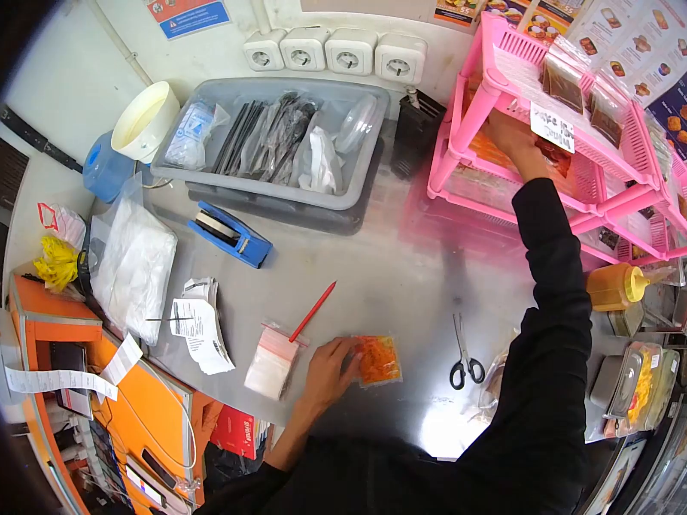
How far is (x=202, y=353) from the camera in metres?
0.452

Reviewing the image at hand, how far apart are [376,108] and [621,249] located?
0.730 metres

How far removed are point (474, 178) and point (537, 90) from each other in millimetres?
266

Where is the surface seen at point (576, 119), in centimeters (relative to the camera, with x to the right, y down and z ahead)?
(31.6, -19.9, 21.8)

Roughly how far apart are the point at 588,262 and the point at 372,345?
23.98 inches

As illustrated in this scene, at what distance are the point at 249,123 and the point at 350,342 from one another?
512 millimetres

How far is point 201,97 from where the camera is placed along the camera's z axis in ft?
1.690

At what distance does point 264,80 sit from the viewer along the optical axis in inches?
19.68

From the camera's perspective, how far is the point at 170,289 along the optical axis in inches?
19.70

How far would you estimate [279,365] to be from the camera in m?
0.443

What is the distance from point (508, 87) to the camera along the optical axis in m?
0.173

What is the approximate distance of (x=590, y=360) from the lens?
391 mm

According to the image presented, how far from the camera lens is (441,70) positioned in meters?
0.357

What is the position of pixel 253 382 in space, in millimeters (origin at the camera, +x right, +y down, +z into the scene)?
(-179, 235, 443)

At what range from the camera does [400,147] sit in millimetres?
541

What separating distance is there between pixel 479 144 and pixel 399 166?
25.0 centimetres

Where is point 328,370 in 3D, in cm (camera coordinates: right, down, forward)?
(-2.6, 16.6, 36.6)

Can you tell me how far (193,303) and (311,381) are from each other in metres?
0.278
